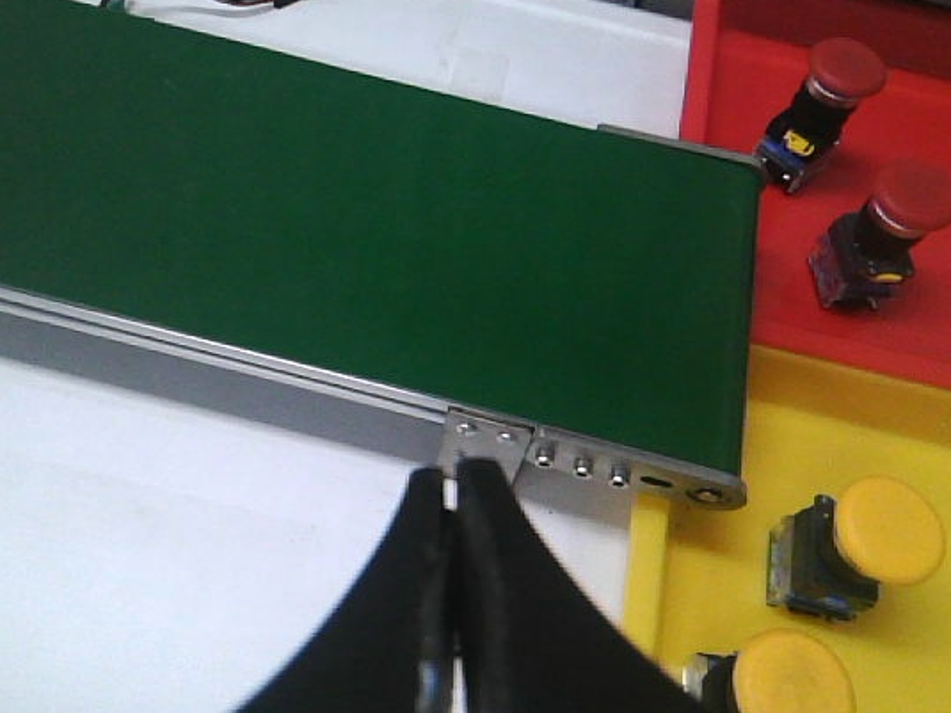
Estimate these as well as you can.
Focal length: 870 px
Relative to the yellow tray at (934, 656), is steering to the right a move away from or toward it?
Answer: toward
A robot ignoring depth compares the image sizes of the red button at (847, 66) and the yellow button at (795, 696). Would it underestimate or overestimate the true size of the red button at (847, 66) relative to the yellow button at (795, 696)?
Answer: underestimate
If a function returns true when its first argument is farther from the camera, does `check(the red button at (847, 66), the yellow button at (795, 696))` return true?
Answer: yes
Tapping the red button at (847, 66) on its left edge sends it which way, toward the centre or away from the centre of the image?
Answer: away from the centre
